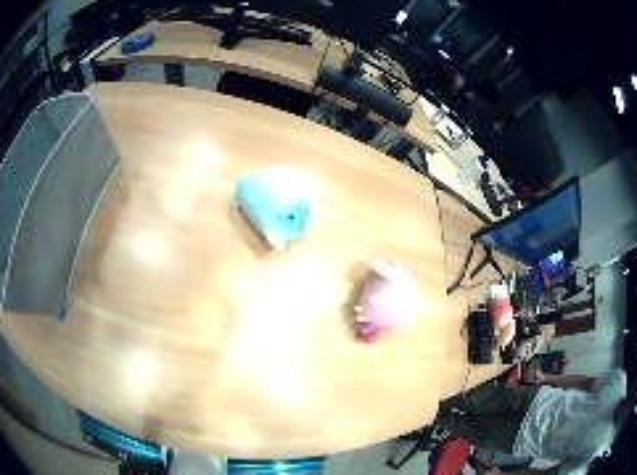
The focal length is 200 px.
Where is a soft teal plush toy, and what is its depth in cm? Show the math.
Position in the image: (273, 196)
Endpoints: (257, 172), (303, 233)
Span in pixels = sqrt((303 - 257)**2 + (233 - 172)**2) = 76 px
Real span ~ 11.7 cm
Distance = focal length * real span / span in pixels = 200 * 11.7 / 76 = 30.8 cm
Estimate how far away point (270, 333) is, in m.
0.295
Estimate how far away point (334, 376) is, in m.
0.304
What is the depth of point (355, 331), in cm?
34.5
